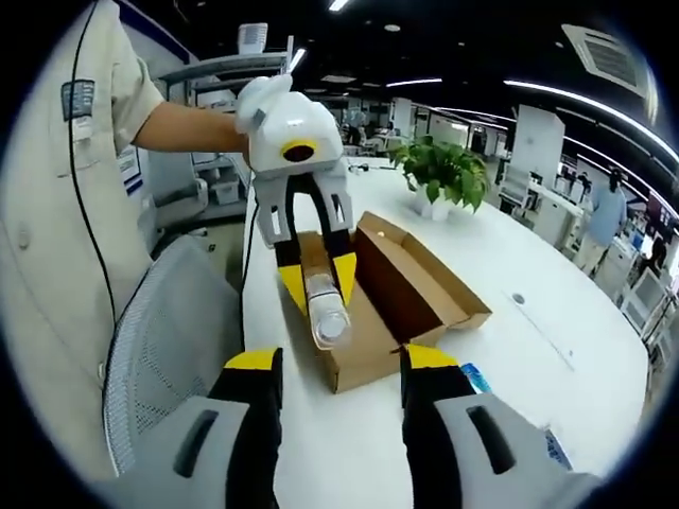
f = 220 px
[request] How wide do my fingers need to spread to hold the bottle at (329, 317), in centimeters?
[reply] 3 centimeters
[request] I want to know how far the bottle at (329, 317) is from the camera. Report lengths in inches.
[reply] 6 inches
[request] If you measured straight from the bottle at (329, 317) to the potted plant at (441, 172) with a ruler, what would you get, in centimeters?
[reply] 66 centimeters
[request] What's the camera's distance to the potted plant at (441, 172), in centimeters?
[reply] 64 centimeters
